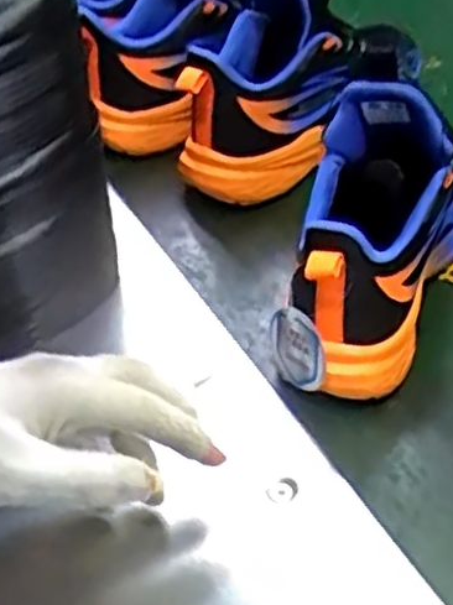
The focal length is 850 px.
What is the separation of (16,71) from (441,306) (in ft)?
1.02

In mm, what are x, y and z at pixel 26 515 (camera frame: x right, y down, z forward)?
(-105, 113, 446)

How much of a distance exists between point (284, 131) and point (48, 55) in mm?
224

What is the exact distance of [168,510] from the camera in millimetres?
461

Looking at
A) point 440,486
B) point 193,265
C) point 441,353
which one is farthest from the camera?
point 193,265

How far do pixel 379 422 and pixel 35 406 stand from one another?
0.730 feet

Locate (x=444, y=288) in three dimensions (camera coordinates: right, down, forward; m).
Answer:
(0.152, -0.009, 0.596)

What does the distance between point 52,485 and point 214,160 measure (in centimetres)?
35.1

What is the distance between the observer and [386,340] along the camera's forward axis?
0.49 metres

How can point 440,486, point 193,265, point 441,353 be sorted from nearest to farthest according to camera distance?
1. point 440,486
2. point 441,353
3. point 193,265

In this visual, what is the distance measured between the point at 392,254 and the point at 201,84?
221 mm

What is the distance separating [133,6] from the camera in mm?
788

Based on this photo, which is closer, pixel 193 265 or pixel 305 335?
pixel 305 335

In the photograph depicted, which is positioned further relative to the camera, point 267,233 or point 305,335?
point 267,233

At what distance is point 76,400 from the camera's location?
37.1 centimetres

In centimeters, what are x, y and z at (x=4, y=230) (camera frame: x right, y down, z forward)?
(-13.0, -4.1, 50.6)

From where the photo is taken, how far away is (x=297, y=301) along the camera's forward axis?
0.47 meters

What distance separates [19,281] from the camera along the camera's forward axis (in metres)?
0.52

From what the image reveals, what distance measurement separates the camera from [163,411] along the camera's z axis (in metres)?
0.39

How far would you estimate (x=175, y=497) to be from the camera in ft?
1.51

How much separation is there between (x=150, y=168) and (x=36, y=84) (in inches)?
10.36

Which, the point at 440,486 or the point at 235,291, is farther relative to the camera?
the point at 235,291

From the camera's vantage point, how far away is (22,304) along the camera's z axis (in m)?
0.52
